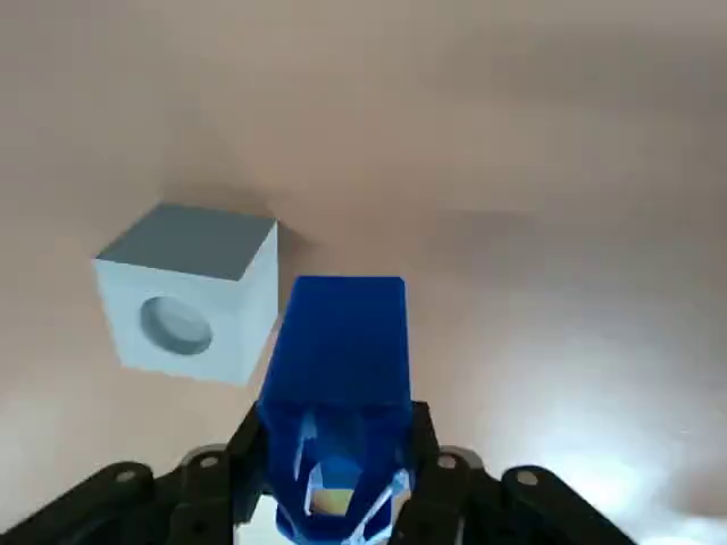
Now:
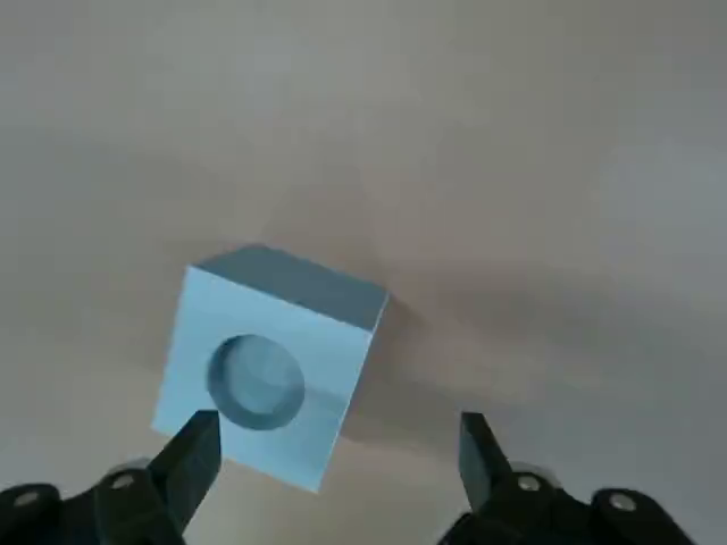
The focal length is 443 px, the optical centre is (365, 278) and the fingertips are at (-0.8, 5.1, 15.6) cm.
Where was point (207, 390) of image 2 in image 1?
[145, 337]
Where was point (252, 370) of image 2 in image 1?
[176, 313]
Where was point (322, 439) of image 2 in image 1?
[236, 355]
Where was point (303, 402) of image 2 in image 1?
[212, 334]
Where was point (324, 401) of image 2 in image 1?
[226, 331]
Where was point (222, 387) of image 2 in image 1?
[158, 330]
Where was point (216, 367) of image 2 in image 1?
[147, 318]
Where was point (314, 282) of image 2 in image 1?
[202, 237]
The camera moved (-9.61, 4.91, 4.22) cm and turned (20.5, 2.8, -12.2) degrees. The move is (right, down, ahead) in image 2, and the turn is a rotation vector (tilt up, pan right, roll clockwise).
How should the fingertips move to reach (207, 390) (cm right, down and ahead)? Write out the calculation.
Same point in image 1: (145, 337)
Lens distortion: small
Without the rotation = (145, 337) rotated by (-20.5, -2.8, 12.2) degrees = (66, 457)
Disparity in x = 66 - 207 = -141 px
Pixels from centre = 66 - 365 = -299 px
Depth = (focal length × move right - pixels from centre × move ahead) / disparity = (443 × (-9.61) - (-299) × 4.22) / (-141) = (-4257.23 - (-1261.78)) / (-141) = -2995.45 / (-141) = 21.2 cm
Right of the camera = (x - centre x) × depth / focal length = (207 - 365) × 21.2 / 443 = -7.6 cm
Down from the camera = (y - centre y) × depth / focal length = (390 - 278) × 21.2 / 443 = 5.4 cm
Offset = (right, down, depth) - fingertips = (-7.6, 5.4, 21.2) - (-0.8, 5.1, 15.6) = (-6.8, 0.3, 5.6) cm
Would the fingertips close on that exact spot? no
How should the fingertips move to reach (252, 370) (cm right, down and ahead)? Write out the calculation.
Same point in image 1: (176, 313)
Lens distortion: small
Without the rotation = (176, 313) rotated by (-20.5, -2.8, 12.2) degrees = (111, 436)
Disparity in x = 111 - 252 = -141 px
Pixels from centre = 111 - 365 = -254 px
Depth = (focal length × move right - pixels from centre × move ahead) / disparity = (443 × (-9.61) - (-254) × 4.22) / (-141) = (-4257.23 - (-1071.88)) / (-141) = -3185.35 / (-141) = 22.6 cm
Right of the camera = (x - centre x) × depth / focal length = (252 - 365) × 22.6 / 443 = -5.8 cm
Down from the camera = (y - centre y) × depth / focal length = (370 - 278) × 22.6 / 443 = 4.7 cm
Offset = (right, down, depth) - fingertips = (-5.8, 4.7, 22.6) - (-0.8, 5.1, 15.6) = (-5.0, -0.4, 7.0) cm
Would the fingertips close on that exact spot? no
